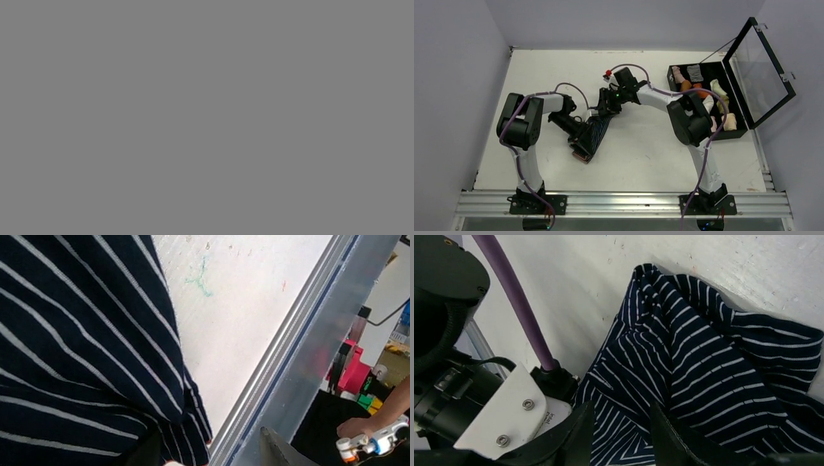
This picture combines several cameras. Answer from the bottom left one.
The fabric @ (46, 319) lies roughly 89 millimeters from the fingertips.
